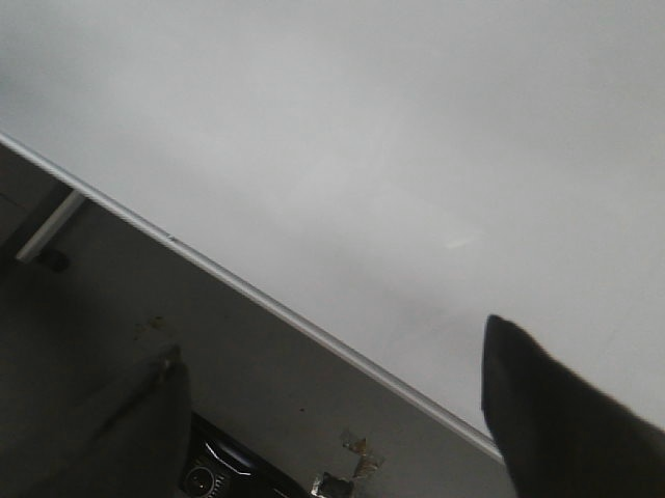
Comparing how far pixel [22, 54] and pixel [283, 366] are from the camera, the farther is pixel [283, 366].
The distance from the camera to pixel [243, 222] is 44.3 cm.
The estimated depth of pixel [49, 288] from the camera is 123.2 cm.
Of pixel [355, 277] and pixel [53, 430], the camera is closer to pixel [53, 430].
From the lens, pixel [474, 215] is about 33.0 cm away.
Measured point to point, pixel [49, 288] and pixel [53, 430] are 131.6 cm apart.
